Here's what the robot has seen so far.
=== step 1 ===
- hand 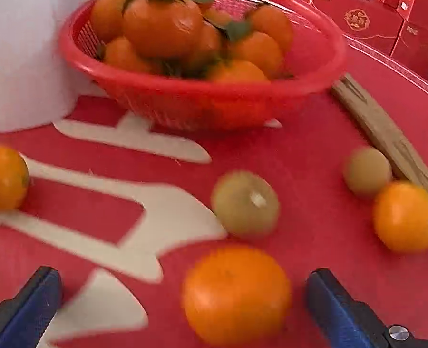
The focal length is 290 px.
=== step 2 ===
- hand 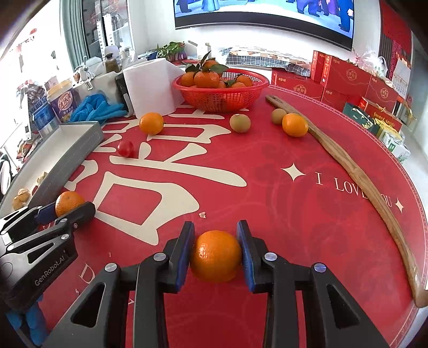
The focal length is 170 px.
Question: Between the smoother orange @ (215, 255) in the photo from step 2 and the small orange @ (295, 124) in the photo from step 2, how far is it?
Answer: roughly 19 cm

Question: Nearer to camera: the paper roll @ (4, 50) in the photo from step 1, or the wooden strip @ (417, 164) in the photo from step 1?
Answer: the paper roll

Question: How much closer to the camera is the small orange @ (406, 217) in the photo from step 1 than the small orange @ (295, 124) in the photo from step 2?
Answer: 8 cm

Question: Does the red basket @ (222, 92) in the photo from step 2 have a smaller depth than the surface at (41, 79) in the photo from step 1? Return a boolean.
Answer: false

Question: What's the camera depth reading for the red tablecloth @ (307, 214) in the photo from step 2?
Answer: roughly 13 cm

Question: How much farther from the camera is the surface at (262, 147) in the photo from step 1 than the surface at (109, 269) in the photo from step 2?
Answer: 10 cm

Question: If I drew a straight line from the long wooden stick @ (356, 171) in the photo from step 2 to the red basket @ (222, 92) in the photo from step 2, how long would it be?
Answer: roughly 21 cm

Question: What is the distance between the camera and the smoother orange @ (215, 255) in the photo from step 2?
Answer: roughly 9 cm

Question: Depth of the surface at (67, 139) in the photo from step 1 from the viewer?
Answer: roughly 15 cm

